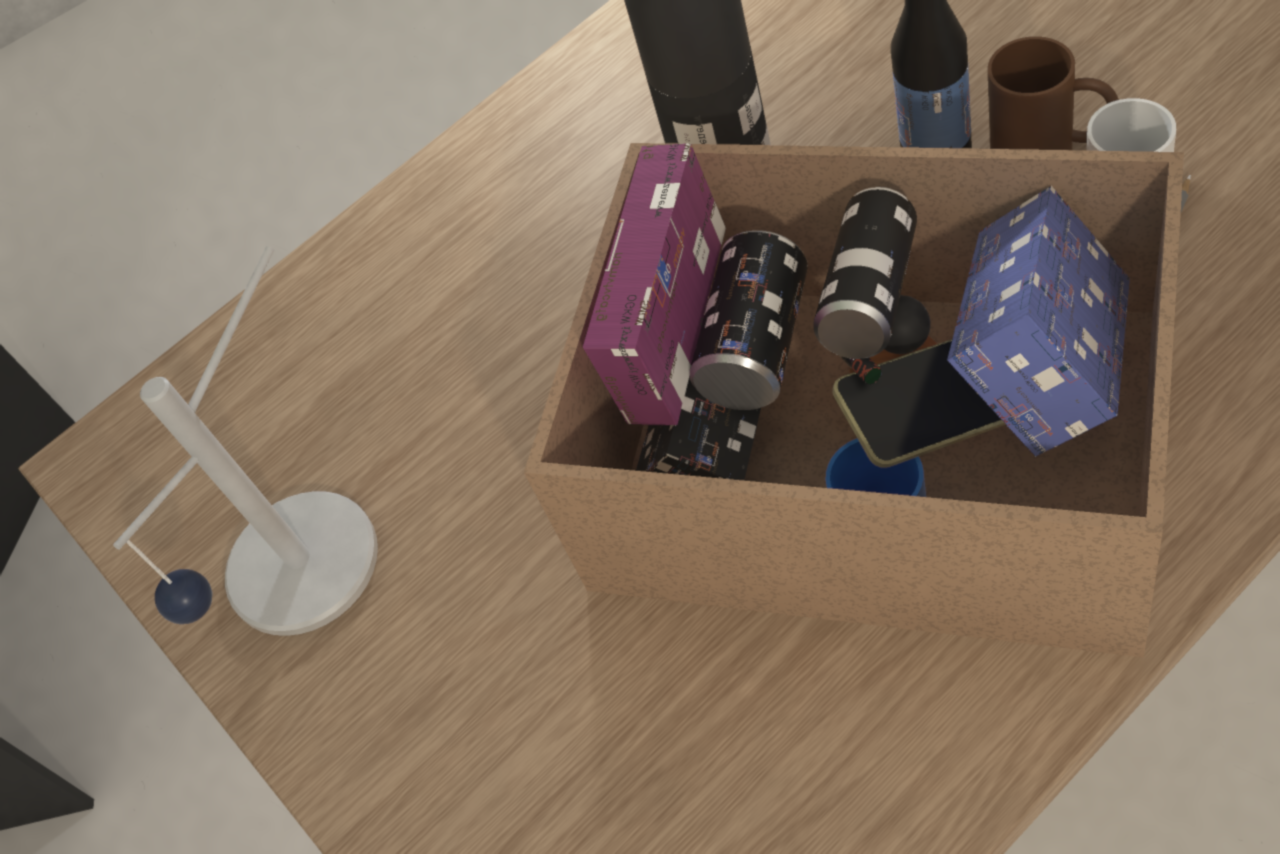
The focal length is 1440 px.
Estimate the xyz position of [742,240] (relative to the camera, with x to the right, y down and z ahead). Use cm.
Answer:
(7.6, -13.7, 106.1)

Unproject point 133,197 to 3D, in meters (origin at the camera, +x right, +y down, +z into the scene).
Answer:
(-0.962, -0.436, 2.736)

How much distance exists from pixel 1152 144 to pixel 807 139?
0.302m

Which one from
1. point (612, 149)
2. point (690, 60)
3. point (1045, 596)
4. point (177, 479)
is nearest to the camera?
point (1045, 596)

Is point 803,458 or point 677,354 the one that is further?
point 803,458

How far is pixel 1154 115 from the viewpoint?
1.130 m

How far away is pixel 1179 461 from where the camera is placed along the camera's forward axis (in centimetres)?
104.4

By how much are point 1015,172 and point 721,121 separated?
25.4 cm

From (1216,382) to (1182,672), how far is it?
32.39 inches

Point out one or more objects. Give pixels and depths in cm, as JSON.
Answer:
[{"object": "ball", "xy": [909, 326], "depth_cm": 102.7}, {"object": "can", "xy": [749, 321], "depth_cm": 101.7}]

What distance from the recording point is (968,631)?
99.8 centimetres

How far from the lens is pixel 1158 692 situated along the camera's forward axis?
1.777 metres

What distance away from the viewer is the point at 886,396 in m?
0.994

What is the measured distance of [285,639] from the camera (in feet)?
3.702

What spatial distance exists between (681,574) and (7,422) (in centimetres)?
162.2

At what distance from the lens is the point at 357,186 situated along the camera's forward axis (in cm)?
261.5

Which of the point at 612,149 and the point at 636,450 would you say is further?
the point at 612,149

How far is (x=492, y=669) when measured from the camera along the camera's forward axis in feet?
3.521
